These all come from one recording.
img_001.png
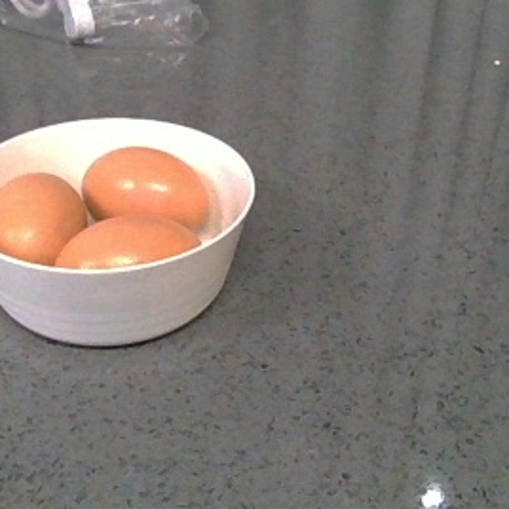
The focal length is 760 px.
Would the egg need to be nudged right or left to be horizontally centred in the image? right
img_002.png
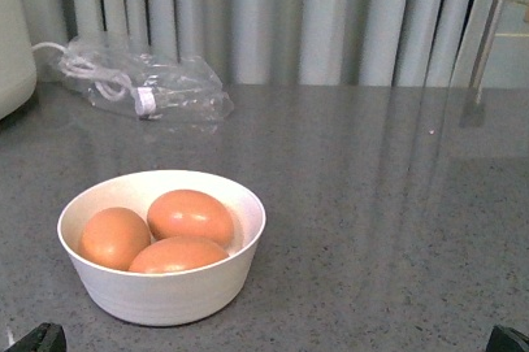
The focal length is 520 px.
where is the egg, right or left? left
